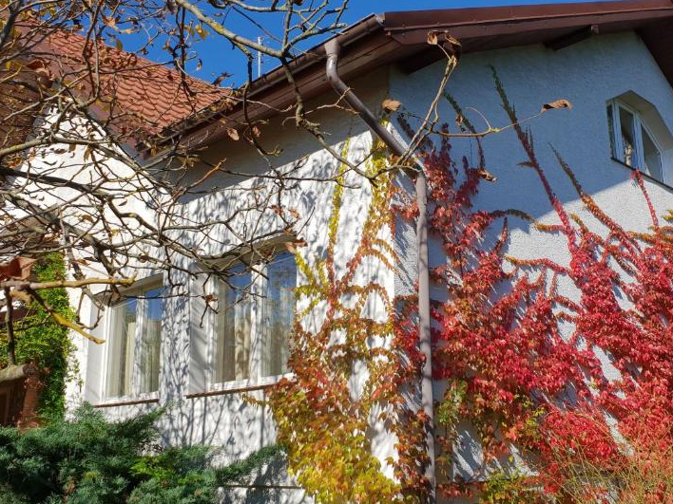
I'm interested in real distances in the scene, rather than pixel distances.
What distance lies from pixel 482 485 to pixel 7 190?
433 cm

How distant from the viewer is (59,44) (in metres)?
9.97

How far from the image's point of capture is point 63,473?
6.57 m

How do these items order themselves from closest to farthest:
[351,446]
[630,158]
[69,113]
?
[69,113]
[351,446]
[630,158]

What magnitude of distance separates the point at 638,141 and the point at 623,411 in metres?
4.44

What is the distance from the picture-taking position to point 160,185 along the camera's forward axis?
552 cm

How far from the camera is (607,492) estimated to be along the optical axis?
6917mm

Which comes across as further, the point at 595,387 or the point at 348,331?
the point at 595,387

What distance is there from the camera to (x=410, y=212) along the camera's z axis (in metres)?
6.93

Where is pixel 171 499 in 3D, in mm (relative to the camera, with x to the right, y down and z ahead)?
(-1221, 1841, 6113)

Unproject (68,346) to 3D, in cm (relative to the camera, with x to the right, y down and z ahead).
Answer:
(-353, 125, 1088)

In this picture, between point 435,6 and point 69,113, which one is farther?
point 435,6

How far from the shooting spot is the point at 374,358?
264 inches

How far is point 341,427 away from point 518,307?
217 centimetres

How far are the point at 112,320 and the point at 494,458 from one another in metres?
5.72

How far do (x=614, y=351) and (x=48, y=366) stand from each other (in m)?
7.17

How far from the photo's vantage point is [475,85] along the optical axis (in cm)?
814

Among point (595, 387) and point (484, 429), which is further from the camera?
point (595, 387)

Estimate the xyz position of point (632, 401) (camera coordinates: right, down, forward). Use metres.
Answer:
(3.14, 1.58, 8.48)

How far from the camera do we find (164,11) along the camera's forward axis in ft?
20.9

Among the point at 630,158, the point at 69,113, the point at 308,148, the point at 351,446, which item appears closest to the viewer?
the point at 69,113

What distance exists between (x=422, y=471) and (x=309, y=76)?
351cm

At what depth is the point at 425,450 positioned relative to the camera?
640cm
